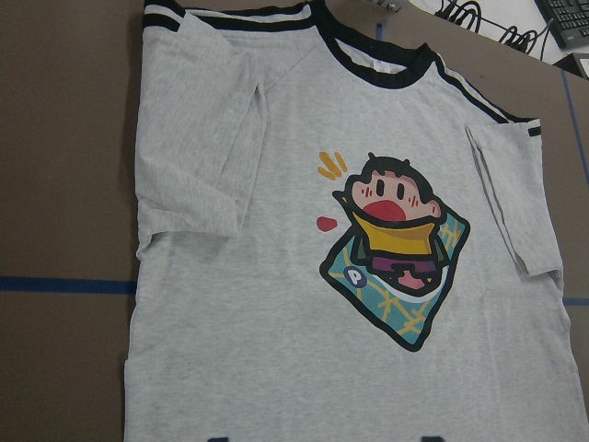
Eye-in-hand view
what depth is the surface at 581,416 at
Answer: 52 cm
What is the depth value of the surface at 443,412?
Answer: 42 cm
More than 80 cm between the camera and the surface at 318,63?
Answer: Nope
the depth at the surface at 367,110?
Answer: 49 cm
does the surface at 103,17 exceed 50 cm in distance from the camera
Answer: Nope
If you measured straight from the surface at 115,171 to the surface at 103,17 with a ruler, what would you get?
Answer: 15 cm
